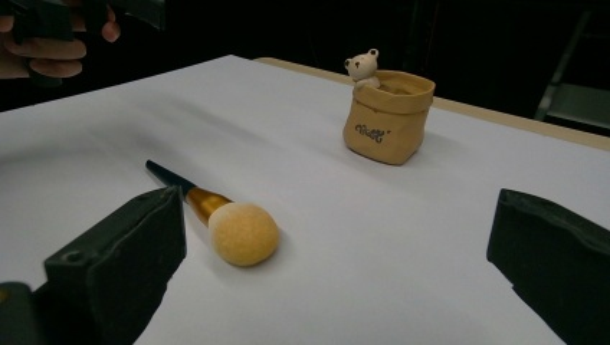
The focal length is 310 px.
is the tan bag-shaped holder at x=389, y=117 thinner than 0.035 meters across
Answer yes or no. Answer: no
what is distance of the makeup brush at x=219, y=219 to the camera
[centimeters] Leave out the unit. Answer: 21.8
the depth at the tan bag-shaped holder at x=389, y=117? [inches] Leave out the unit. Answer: 11.6
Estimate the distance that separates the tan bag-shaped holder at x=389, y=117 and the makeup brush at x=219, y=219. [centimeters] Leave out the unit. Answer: 18.0
